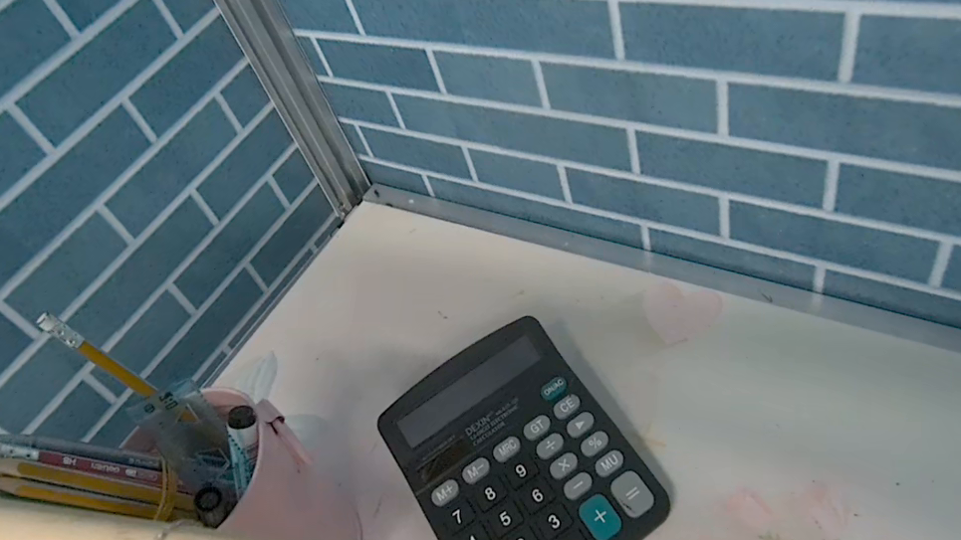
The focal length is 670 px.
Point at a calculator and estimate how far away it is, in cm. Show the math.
Position in the image: (539, 492)
Endpoints: (434, 532), (603, 407)
Apparent size = √((603 − 434)² + (532 − 407)²) = 210 px
Real size ≈ 12.0 cm
Distance from the camera = focal length × real size / apparent size = 670 × 12.0 / 210 = 38.3 cm
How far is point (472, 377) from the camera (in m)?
0.419
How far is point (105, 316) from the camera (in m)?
0.514
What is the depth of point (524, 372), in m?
0.417
